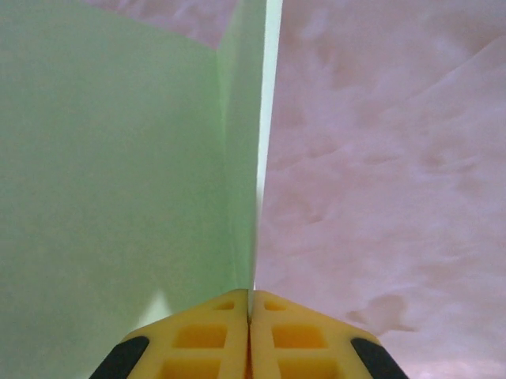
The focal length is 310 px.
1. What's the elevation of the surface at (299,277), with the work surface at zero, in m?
about 0.000 m
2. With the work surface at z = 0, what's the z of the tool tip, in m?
about 0.124 m
